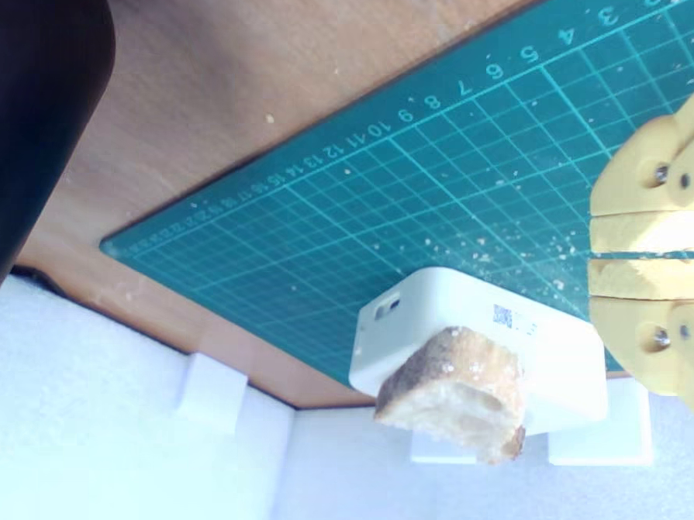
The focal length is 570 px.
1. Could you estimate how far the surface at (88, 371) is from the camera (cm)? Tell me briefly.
About 51.5 cm from the camera.
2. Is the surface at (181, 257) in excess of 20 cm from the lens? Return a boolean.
True
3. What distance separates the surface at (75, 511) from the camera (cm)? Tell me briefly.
About 47.9 cm from the camera.
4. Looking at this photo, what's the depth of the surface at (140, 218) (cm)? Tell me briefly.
Looks like 38.4 cm.
